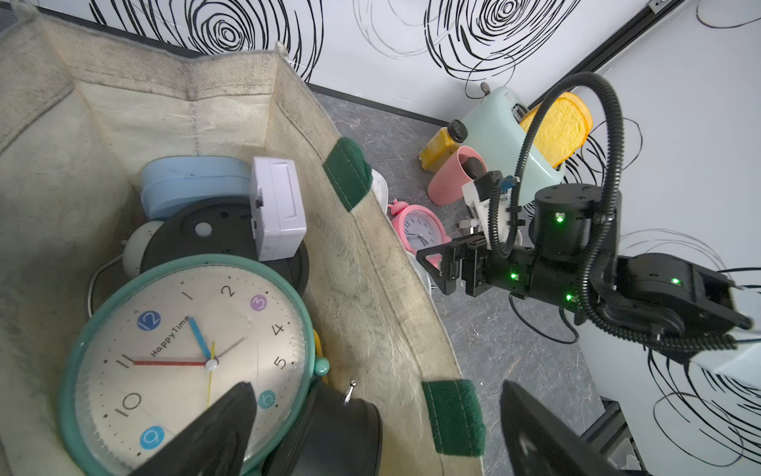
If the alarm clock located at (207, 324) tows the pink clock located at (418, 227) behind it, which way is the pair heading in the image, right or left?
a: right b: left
b
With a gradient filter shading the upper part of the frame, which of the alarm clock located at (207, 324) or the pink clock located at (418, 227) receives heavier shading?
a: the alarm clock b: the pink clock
b
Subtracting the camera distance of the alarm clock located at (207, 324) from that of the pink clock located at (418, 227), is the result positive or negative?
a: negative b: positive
b
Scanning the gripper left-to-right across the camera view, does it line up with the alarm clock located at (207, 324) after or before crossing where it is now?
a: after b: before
b
